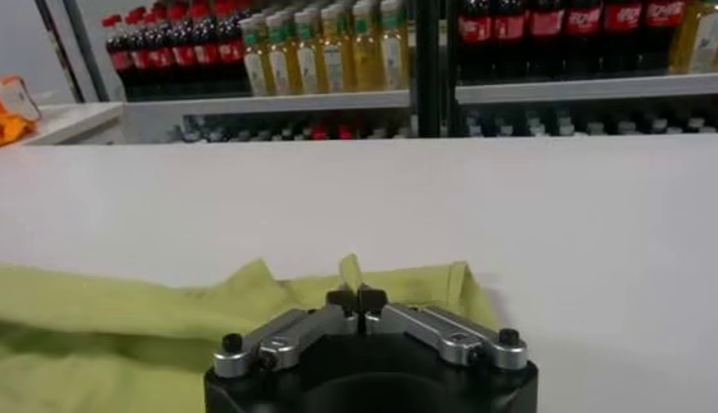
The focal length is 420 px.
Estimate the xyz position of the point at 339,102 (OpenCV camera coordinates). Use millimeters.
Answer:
(-48, -257, 1040)

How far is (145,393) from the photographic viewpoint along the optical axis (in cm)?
24.9

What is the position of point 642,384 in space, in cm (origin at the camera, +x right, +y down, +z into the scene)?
(14.4, 9.1, 21.8)

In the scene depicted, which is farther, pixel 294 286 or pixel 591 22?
pixel 591 22

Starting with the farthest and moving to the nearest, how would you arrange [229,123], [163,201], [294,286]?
[229,123]
[163,201]
[294,286]

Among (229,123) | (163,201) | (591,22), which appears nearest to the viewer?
(163,201)

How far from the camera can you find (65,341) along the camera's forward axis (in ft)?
0.924

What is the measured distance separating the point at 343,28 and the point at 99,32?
4.454 ft

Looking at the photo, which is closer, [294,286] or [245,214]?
[294,286]

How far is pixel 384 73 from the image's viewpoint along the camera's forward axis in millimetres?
1020

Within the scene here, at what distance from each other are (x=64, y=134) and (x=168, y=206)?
54.8 cm

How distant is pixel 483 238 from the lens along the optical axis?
13.33 inches

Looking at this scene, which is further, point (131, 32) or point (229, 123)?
point (229, 123)

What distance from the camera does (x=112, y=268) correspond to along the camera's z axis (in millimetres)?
357

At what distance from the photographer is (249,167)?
51.4 cm

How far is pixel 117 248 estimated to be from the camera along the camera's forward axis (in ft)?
1.258

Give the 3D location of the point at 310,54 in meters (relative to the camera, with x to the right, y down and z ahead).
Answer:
(-0.120, -0.375, 1.033)

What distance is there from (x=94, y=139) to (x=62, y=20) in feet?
4.289

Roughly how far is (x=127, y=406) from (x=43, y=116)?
944 mm

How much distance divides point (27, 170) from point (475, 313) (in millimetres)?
656

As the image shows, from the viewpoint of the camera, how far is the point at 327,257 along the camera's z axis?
0.340 metres

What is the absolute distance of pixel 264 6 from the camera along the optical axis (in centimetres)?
126.8

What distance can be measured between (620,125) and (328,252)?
3.267 ft
